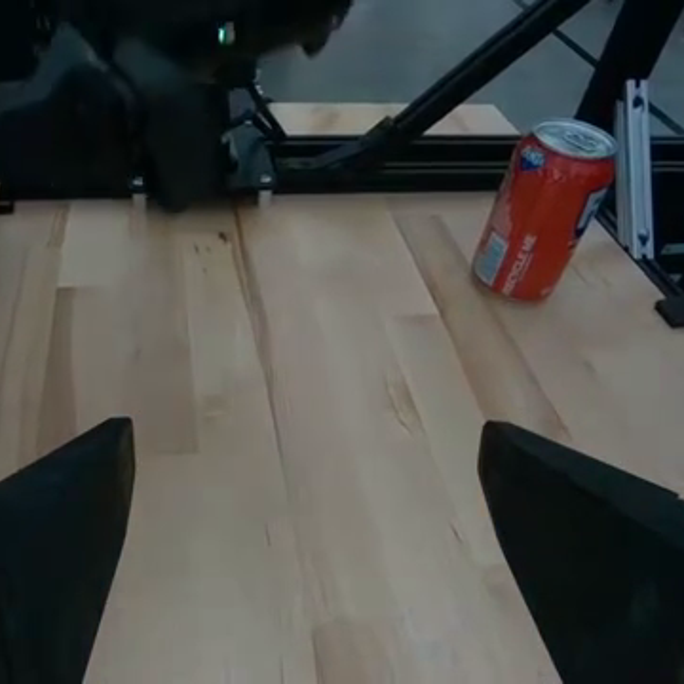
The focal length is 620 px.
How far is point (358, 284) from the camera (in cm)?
47.5
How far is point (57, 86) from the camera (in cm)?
21.5
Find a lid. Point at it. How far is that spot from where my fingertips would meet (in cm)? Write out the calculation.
Where the fingertips would meet: pixel (325, 455), depth ≈ 11.0 cm
Lid: pixel (570, 135), depth ≈ 40.2 cm
Ahead = object depth - fingertip depth = 40.2 - 11.0 = 29.2 cm
Right of the fingertips ≈ 18.9 cm
Down from the fingertips ≈ -15.9 cm
Total distance = √(ahead² + right² + down²) = √(29.2² + 18.9² + (-15.9)²) = 38.2 cm
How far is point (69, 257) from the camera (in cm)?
47.3
